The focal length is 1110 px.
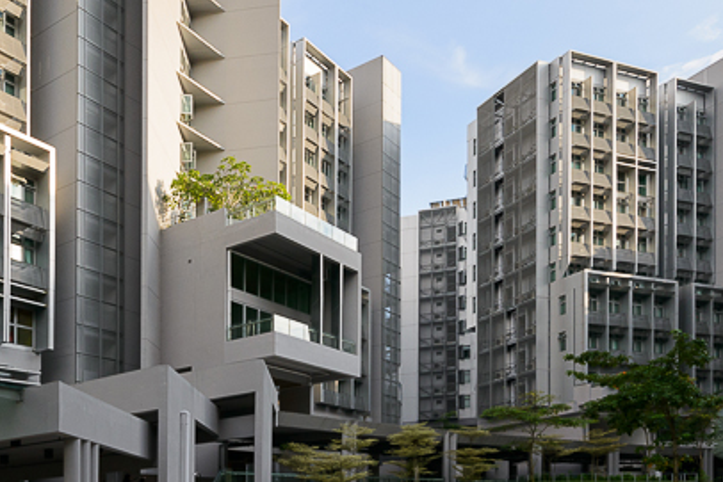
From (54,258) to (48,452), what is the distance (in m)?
25.6

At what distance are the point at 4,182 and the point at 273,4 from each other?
2371cm

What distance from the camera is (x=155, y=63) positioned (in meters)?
59.5

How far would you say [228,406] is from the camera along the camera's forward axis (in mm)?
47074

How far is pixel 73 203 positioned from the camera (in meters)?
57.0

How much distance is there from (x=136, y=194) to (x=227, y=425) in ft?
62.8

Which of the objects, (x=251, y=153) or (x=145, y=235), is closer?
(x=145, y=235)

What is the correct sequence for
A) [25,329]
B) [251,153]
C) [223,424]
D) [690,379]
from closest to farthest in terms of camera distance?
1. [690,379]
2. [223,424]
3. [25,329]
4. [251,153]

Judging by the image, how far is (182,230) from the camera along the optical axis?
59363 millimetres

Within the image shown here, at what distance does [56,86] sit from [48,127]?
2271mm

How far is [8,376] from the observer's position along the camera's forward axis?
5467 cm

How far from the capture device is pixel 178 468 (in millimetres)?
33882

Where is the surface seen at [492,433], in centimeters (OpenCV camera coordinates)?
(829, 1232, 7395)

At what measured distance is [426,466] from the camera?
68.7 meters

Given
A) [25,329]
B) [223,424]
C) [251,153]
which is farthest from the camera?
[251,153]

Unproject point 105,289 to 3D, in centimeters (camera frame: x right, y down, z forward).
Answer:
(-1365, 259, 5866)

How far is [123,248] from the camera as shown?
59782 mm

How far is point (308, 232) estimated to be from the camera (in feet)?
191

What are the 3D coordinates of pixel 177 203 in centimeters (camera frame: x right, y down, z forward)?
(-1011, -203, 6028)

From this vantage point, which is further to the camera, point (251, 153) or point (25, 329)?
point (251, 153)

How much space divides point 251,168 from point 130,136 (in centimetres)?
960

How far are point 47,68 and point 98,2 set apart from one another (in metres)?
4.64

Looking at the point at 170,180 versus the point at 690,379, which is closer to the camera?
the point at 690,379
